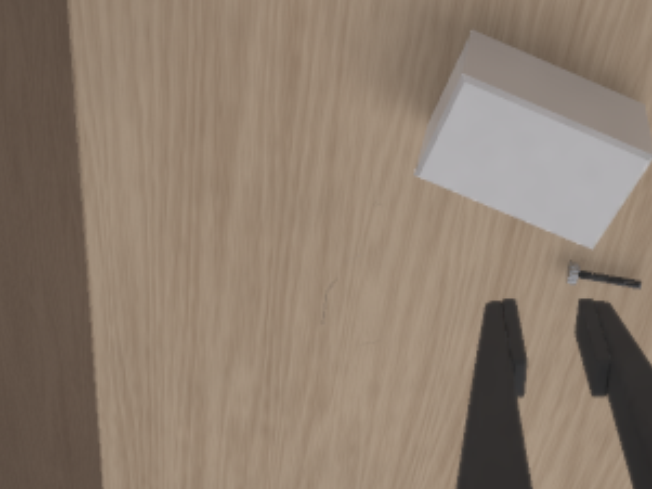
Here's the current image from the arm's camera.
Question: Find the depth of the surface at 131,128. [millimetres] No need to be exact. Return JSON.
Answer: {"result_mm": 272}

Question: Tell me the distance from the camera to the block at 536,141. [millimetres] No need to be exact. Return JSON.
Answer: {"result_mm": 206}

Question: Which is the far one, the bolt at 611,280 or the surface at 540,423? Return JSON.
Answer: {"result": "surface at 540,423"}

Question: Let me know the depth of the surface at 128,304. [millimetres] No need to be exact. Return JSON.
Answer: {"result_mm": 318}

Question: Estimate depth: the surface at 300,286. [millimetres] No need to be exact. Return JSON.
Answer: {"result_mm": 294}

Question: Depth to the surface at 572,150, please. [millimetres] No need to be exact. Return JSON.
Answer: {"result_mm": 205}

